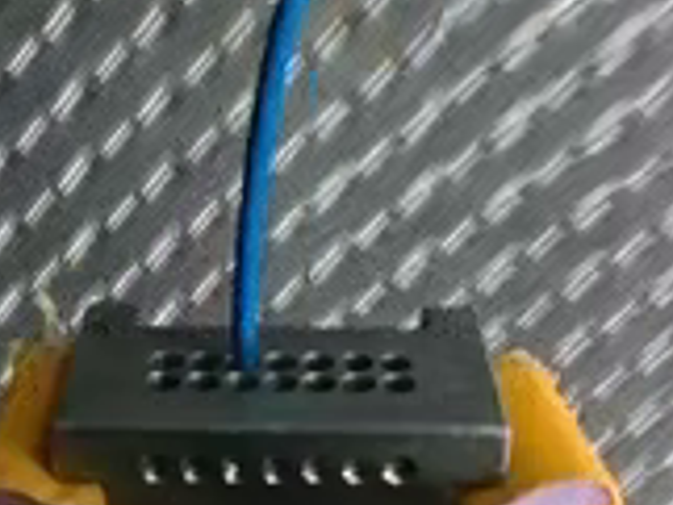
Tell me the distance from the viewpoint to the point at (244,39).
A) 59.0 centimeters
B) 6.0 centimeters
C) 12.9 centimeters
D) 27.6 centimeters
D
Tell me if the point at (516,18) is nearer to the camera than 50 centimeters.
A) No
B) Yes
B
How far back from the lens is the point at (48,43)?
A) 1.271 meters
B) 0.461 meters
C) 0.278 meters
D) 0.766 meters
C
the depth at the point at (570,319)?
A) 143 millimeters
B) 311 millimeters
B
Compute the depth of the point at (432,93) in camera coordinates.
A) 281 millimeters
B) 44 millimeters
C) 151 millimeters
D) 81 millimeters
A
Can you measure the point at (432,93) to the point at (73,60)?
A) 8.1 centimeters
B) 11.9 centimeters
A
